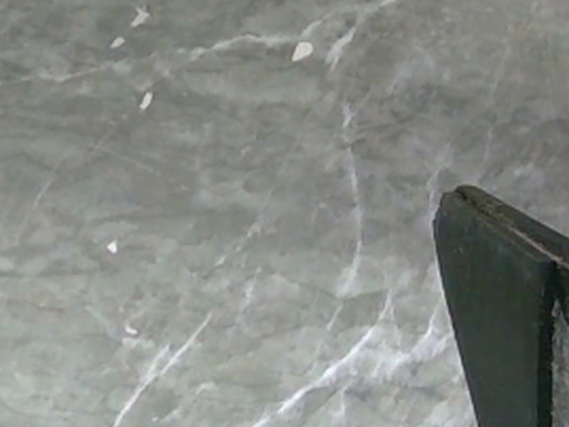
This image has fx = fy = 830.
Query: Let me know the depth of the spot at <379, 138>. Give it in inches. Answer in JSON.
Result: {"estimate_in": 14.8}
Query: How far is the spot at <379, 138> away from the spot at <544, 370> (inches)? Answer in JSON.
Result: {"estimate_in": 10.6}
Query: What is the direct line distance between the spot at <546, 72> and the spot at <231, 68> (inches)? Answer in JSON.
Result: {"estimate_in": 5.7}
